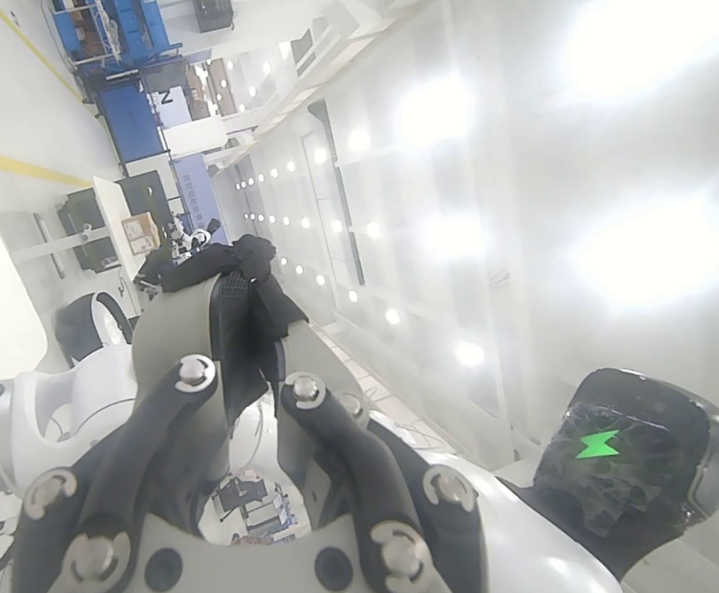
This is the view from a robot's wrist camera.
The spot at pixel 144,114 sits 5.80 m from the camera.
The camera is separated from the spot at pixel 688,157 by 3.67 m.
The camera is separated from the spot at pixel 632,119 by 3.83 m.
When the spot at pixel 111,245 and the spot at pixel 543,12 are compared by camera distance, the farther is the spot at pixel 543,12.
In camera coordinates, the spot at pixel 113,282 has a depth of 3.14 m.
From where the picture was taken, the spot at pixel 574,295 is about 4.59 m away.
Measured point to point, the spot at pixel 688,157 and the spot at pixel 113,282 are 4.69 m apart.
